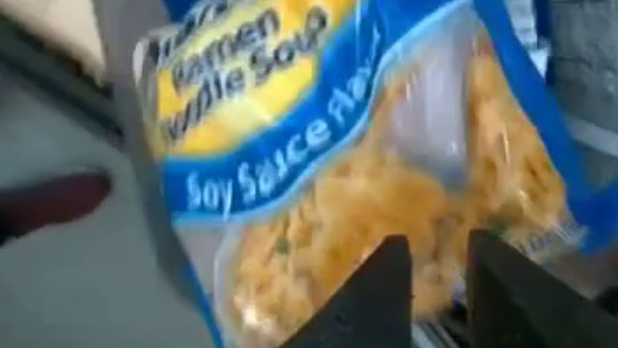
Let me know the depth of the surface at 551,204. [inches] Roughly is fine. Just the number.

4

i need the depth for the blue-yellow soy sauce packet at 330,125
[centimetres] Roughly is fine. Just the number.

12

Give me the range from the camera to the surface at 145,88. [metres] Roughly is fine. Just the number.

0.17

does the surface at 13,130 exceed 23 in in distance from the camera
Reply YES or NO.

YES

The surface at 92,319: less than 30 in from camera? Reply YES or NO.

NO

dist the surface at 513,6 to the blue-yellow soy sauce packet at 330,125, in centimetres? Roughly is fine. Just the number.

8

